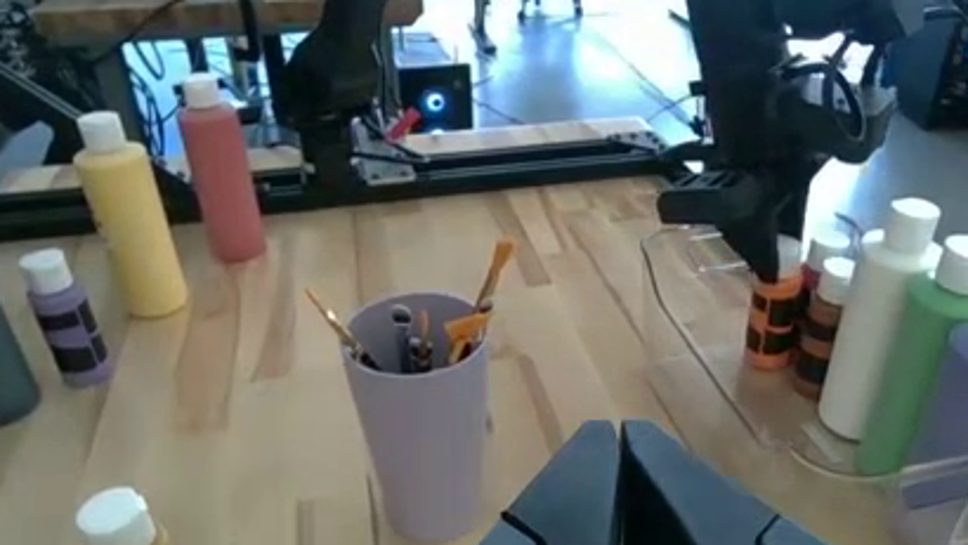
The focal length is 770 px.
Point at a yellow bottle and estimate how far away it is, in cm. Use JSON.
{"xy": [109, 161], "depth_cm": 55.4}
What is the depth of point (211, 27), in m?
1.542
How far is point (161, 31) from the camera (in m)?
1.528
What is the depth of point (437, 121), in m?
2.457
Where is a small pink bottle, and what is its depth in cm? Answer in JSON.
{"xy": [211, 119], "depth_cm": 63.5}
